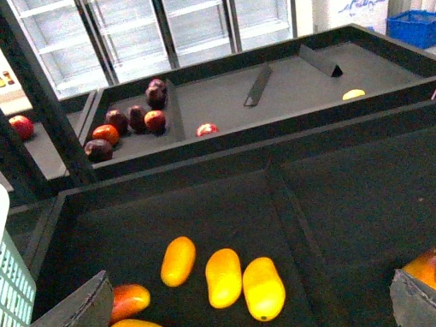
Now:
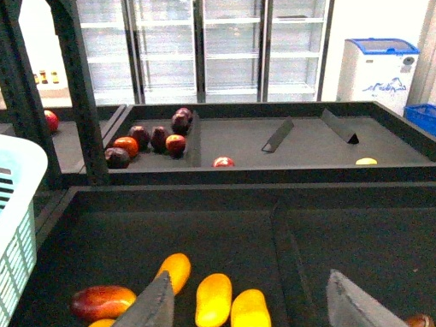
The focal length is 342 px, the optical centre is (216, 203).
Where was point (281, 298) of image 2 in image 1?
[291, 259]
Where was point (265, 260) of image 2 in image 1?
[268, 223]
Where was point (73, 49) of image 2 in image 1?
[16, 50]
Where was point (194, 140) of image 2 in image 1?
[173, 111]
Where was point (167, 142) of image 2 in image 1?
[146, 120]
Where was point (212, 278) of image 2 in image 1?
[218, 255]
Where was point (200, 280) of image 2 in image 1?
[206, 259]
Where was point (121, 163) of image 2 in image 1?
[104, 154]
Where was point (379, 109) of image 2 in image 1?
[358, 31]
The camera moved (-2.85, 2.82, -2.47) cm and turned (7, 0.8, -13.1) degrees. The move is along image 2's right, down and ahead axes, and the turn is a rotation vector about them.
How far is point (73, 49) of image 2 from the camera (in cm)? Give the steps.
In image 1: (16, 50)
Lens distortion: small
With the camera's turn undone = (16, 50) rotated by (-7, -0.8, 13.1) degrees = (54, 57)
Shift in x = 54 - 73 = -19 px
Pixels from centre = 54 - 216 = -162 px
Depth = (focal length * move right - pixels from centre * move ahead) / shift = (342 * (-2.85) - (-162) * (-2.47)) / (-19) = (-974.7 - 400.14) / (-19) = -1374.84 / (-19) = 72.4 cm
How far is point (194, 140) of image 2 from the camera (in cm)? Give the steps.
In image 1: (173, 111)
Lens distortion: small
With the camera's turn undone = (173, 111) rotated by (-7, -0.8, 13.1) degrees = (186, 147)
Shift in x = 186 - 194 = -8 px, too small to triangulate
Depth by eye ~ 123.9 cm
